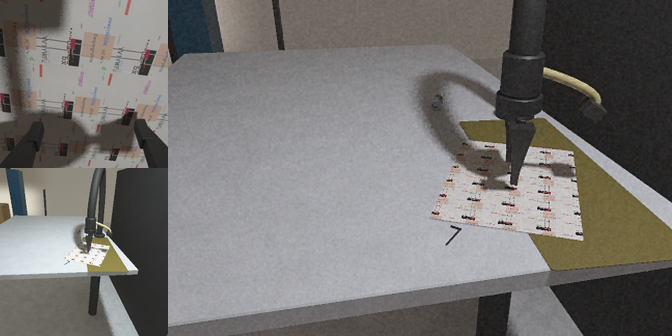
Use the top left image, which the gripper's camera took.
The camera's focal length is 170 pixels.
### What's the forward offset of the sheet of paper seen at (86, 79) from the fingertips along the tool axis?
12 mm

